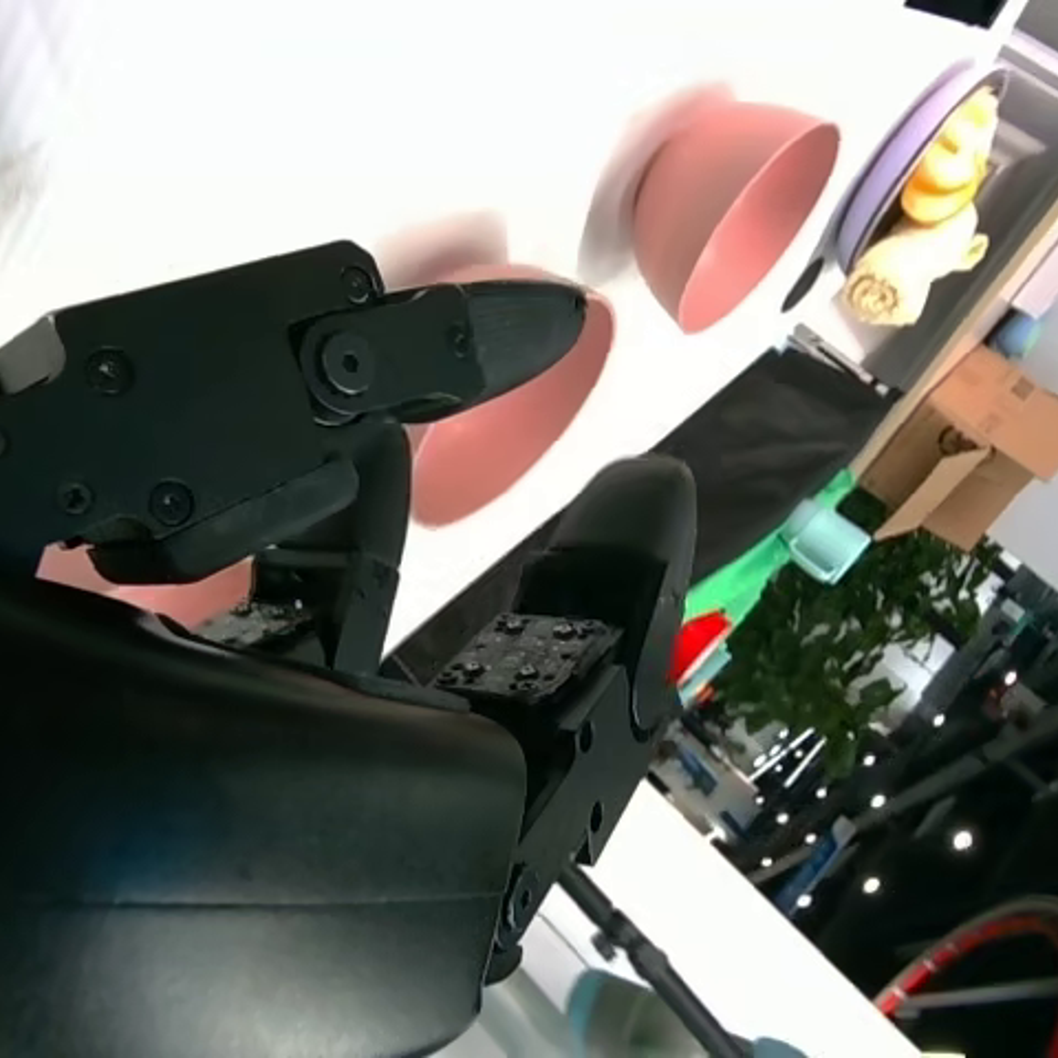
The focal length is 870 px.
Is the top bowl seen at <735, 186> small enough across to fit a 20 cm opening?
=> yes
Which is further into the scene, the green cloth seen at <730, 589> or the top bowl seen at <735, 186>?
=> the green cloth
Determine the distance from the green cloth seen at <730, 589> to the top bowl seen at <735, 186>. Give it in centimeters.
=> about 68.8 cm
